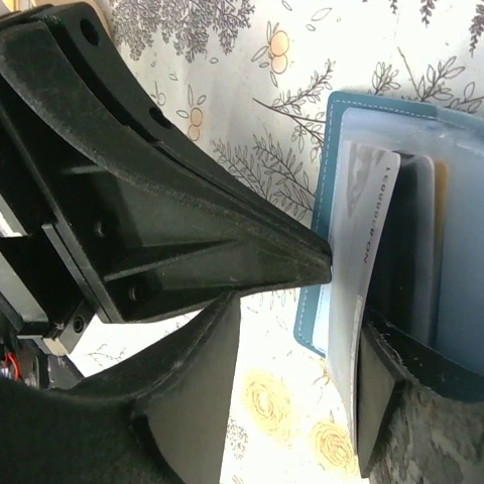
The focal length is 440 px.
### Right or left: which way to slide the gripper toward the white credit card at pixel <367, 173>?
right

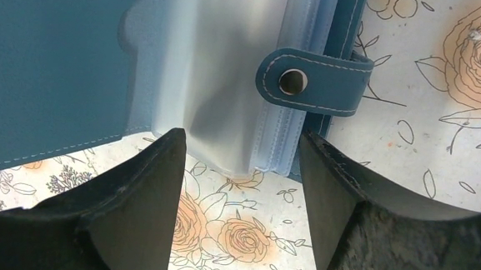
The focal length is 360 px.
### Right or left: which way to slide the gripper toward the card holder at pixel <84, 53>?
left

